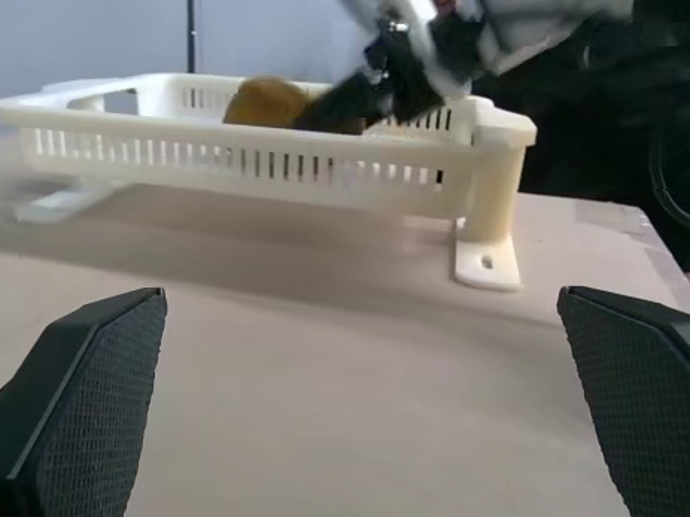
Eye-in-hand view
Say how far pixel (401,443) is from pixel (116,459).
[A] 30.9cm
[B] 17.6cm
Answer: [B]
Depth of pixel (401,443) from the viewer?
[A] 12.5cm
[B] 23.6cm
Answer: [B]
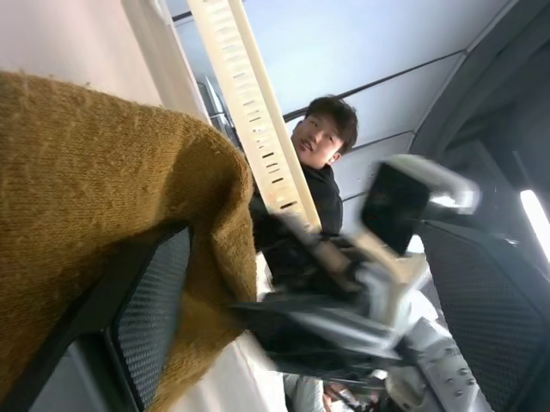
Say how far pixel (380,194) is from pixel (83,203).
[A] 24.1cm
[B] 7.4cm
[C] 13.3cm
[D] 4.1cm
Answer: [C]
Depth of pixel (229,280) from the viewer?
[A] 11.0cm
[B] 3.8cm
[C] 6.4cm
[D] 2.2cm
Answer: [A]
